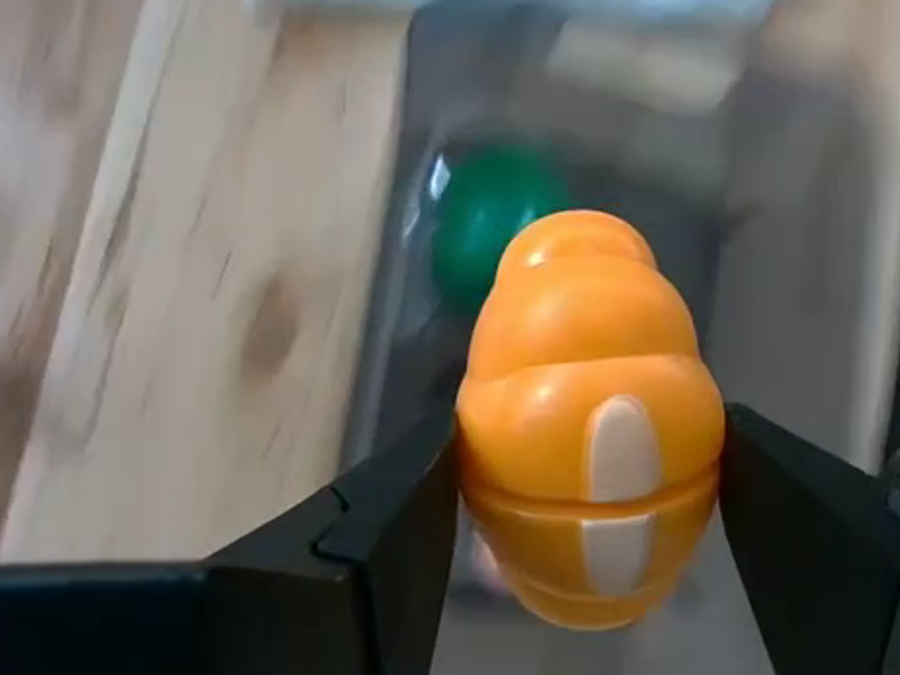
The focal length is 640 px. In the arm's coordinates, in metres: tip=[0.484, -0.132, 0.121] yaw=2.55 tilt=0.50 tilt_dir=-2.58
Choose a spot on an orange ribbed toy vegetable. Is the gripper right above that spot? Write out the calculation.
Orange ribbed toy vegetable: at (590, 404)
Going straight down, the gripper lands at: (599, 440)
Error right in the image ≈ -0.008 m
Error up in the image ≈ 0.006 m
Image right, in the arm's axes = (cos(yaw), sin(yaw)) = (cos(2.55), sin(2.55)) = (-0.830, 0.558)
Image up, in the arm's axes = (-sin(yaw), cos(yaw)) = (-0.558, -0.830)
Move = error right * image right + error up * image up = -0.008 * (-0.830, 0.558) + 0.006 * (-0.558, -0.830) = (0.003, -0.009) m
Goal = tip + move = (0.484, -0.132) + (0.003, -0.009) = (0.487, -0.141) m
Distance to move = sqrt(0.003^2 + (-0.009)^2) = 0.009 m
Lined up (within 0.02 m)? 0.009 < 0.02, so yes
